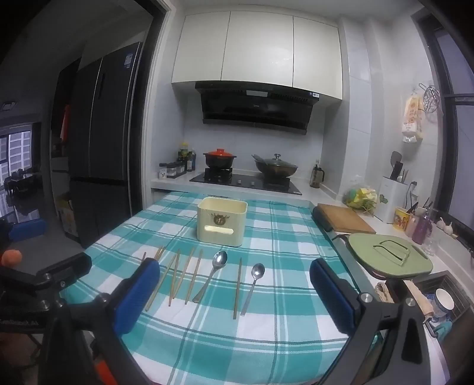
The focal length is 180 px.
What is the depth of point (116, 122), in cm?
96.8
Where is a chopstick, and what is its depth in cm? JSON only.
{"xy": [237, 288], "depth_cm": 42.2}
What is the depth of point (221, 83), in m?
1.062
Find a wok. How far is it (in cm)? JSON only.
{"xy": [275, 167], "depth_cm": 117.6}
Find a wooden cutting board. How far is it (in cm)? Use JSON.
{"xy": [343, 219], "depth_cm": 70.7}
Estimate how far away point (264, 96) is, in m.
1.174
